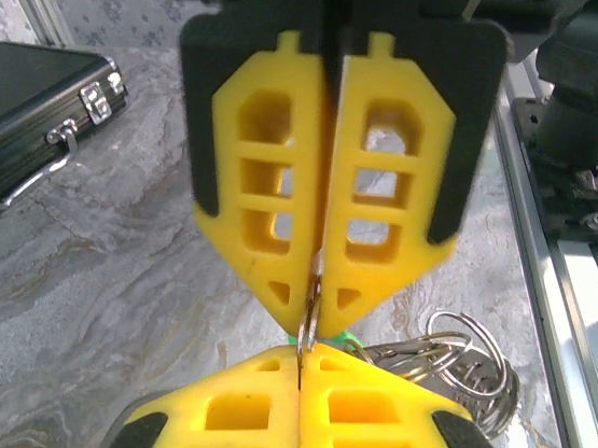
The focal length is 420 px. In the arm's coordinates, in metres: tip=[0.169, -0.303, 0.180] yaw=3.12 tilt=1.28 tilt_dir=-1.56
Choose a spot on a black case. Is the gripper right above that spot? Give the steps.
Black case: pixel (21, 105)
Going straight down, the gripper lands: below the image
Gap right in the image ≈ -0.275 m
Gap up in the image ≈ 0.318 m
Image right, in the arm's axes = (cos(yaw), sin(yaw)) = (cos(3.12), sin(3.12)) = (-1.000, 0.022)
Image up, in the arm's axes = (-sin(yaw), cos(yaw)) = (-0.022, -1.000)
Move = gap right · image right + gap up · image up = -0.275 · (-1.000, 0.022) + 0.318 · (-0.022, -1.000) = (0.268, -0.324) m
Goal = tip + move = (0.169, -0.303) + (0.268, -0.324) = (0.437, -0.627) m
Distance to move = √(0.268² + (-0.324)²) = 0.420 m
Lined up (within 0.02 m)? 0.420 ≥ 0.02, so no
